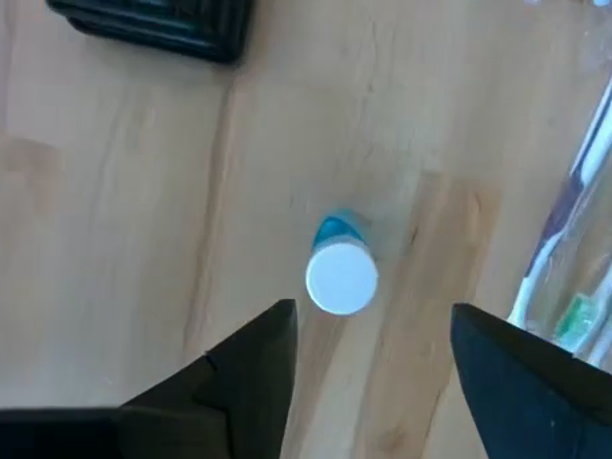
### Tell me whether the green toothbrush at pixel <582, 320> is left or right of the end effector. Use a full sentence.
With respect to the fingers, the green toothbrush at pixel <582, 320> is located on the right.

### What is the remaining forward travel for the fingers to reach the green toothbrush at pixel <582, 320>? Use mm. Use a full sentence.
Looking down the gripper's axis, the fingertips are behind the green toothbrush at pixel <582, 320> by 104 mm.

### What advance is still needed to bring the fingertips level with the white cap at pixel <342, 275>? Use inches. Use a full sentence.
The approach depth from the fingertips to the white cap at pixel <342, 275> is about 1.0 in.

